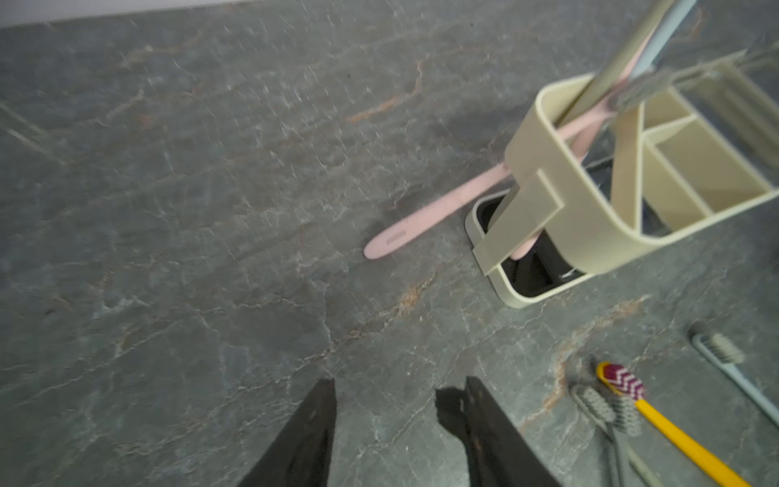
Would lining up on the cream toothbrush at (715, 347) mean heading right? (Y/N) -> Y
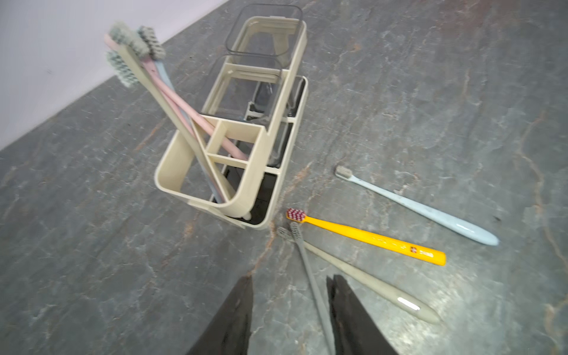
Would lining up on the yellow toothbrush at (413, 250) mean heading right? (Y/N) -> Y
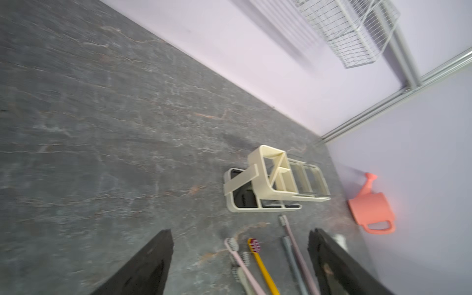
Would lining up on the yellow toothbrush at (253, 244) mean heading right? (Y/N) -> Y
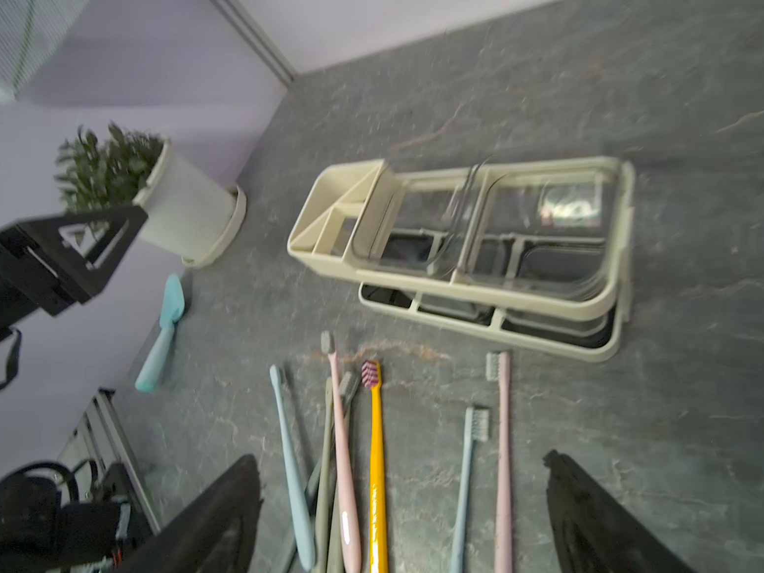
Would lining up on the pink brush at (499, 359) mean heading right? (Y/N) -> Y
